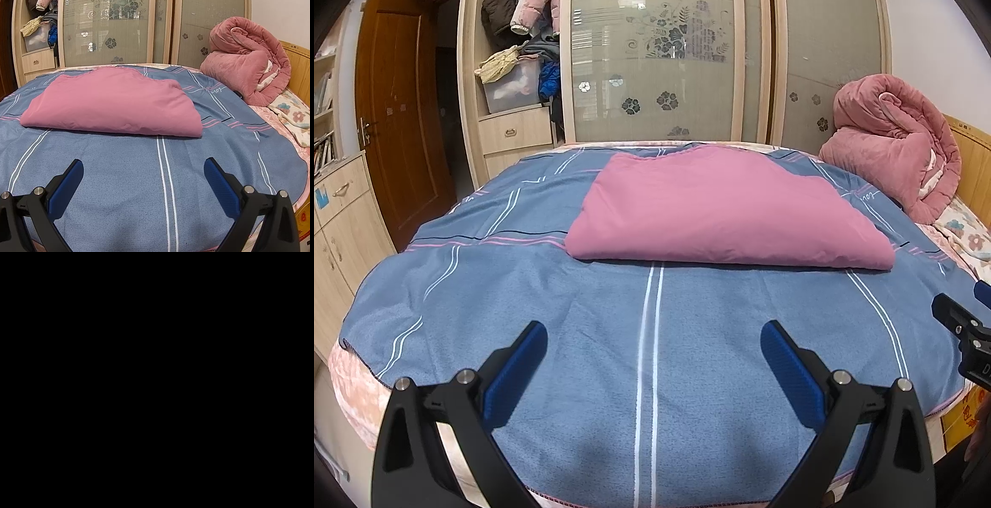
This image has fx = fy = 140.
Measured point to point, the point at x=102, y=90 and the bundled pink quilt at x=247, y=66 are 73.0 centimetres apart.
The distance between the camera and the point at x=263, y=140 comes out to 35.2 centimetres.
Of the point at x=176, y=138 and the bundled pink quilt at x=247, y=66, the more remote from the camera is the bundled pink quilt at x=247, y=66.
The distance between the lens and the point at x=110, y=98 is 34.6 centimetres.
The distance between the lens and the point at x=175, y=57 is 115.6 centimetres.
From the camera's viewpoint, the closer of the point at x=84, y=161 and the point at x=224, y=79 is the point at x=84, y=161.
